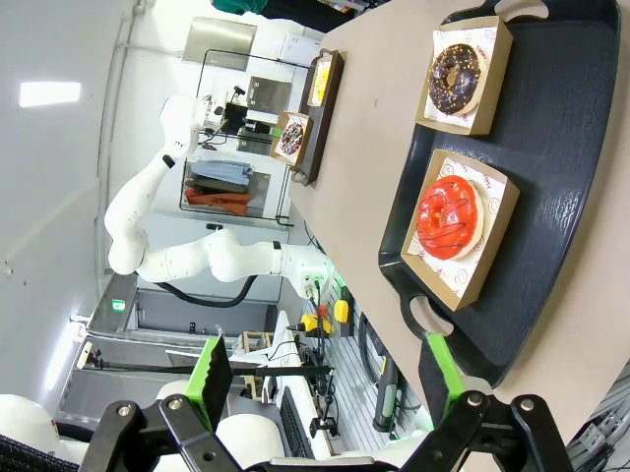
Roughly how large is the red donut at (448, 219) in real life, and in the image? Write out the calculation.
Actual span ≈ 9.1 cm
Edges: (439, 259), (456, 176)
Apparent span = √((456 - 439)² + (259 - 176)²) = 85 px
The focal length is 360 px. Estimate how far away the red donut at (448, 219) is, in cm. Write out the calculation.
Depth = focal length · actual span / apparent span = 360 · 9.1 / 85 = 38.5 cm
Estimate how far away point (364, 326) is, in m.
0.893
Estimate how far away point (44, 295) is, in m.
2.523
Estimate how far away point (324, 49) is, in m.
0.968
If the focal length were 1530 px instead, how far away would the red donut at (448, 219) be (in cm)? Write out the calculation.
Depth = focal length · actual span / apparent span = 1530 · 9.1 / 85 = 163.8 cm
